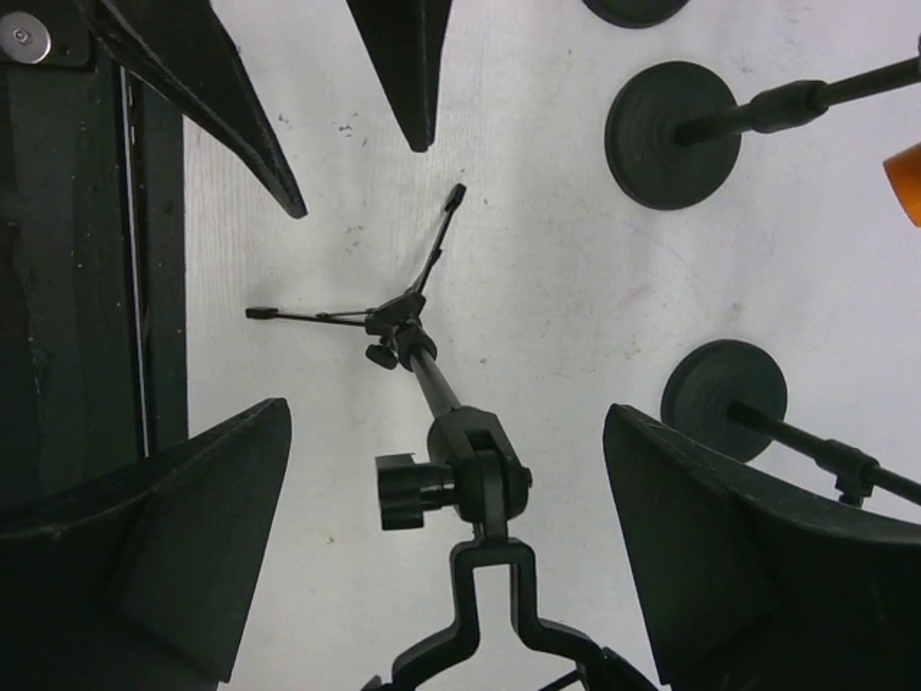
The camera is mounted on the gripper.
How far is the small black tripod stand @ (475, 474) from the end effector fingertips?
about 28 mm
